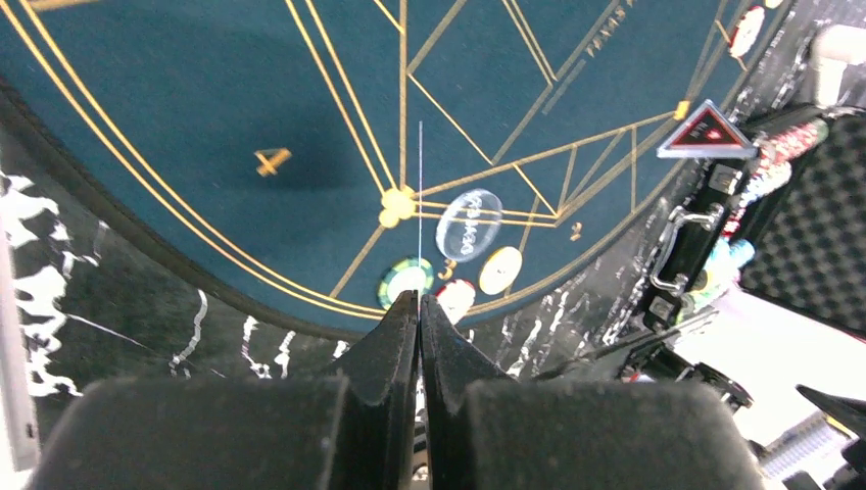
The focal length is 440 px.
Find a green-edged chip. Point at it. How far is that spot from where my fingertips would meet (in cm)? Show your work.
Where the fingertips would meet: pixel (417, 301), depth ≈ 14.9 cm
Green-edged chip: pixel (410, 276), depth ≈ 27.6 cm
Ahead = object depth − fingertip depth = 27.6 − 14.9 = 12.7 cm
Right of the fingertips ≈ -0.7 cm
Down from the fingertips ≈ -0.1 cm
Total distance = √(ahead² + right² + down²) = √(12.7² + (-0.7)² + (-0.1)²) = 12.7 cm
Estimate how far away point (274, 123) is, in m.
0.179
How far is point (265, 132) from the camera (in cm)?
17.9
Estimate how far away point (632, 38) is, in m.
0.288
